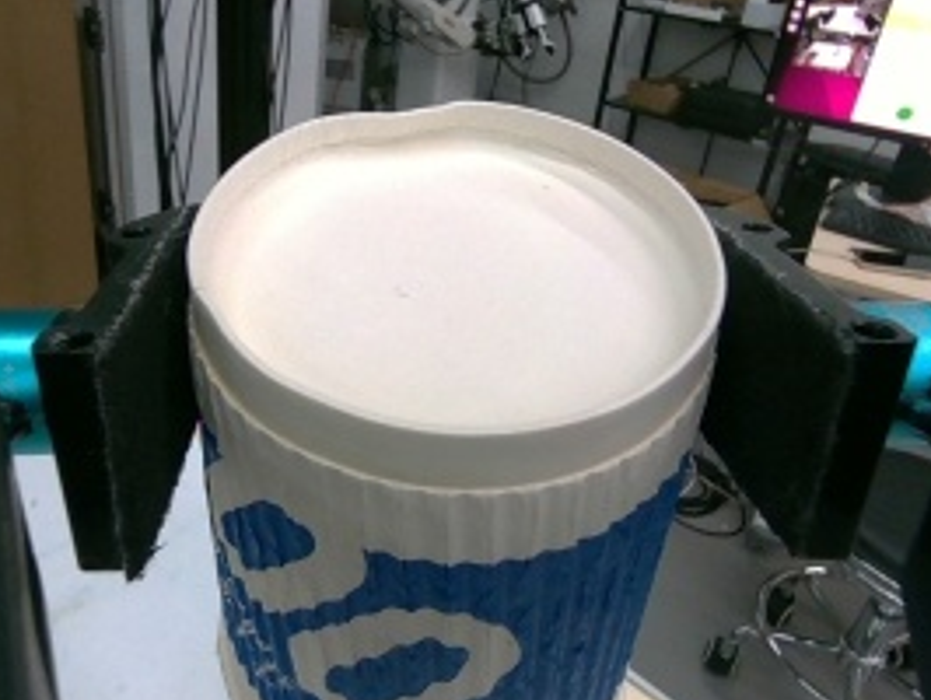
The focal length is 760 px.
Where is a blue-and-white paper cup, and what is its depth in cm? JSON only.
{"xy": [456, 264], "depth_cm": 9.9}
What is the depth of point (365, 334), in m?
0.089
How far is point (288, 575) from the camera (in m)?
0.090
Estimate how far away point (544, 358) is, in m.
0.087
